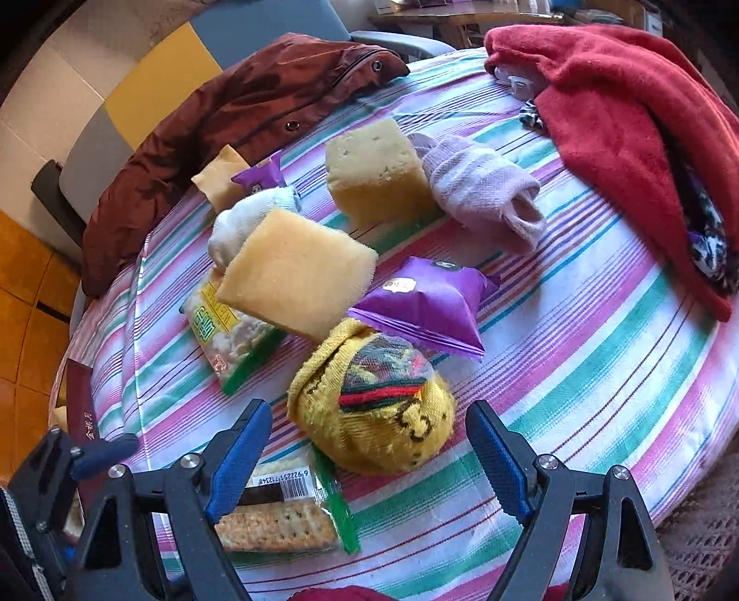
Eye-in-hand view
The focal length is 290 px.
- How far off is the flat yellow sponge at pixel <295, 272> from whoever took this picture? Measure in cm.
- About 12.4 cm.
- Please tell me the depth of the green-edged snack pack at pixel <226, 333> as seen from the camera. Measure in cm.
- Close to 16.6 cm.
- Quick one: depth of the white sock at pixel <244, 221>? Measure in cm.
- 17.5 cm from the camera.
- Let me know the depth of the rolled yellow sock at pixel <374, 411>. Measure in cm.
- Somewhere near 9.1 cm.
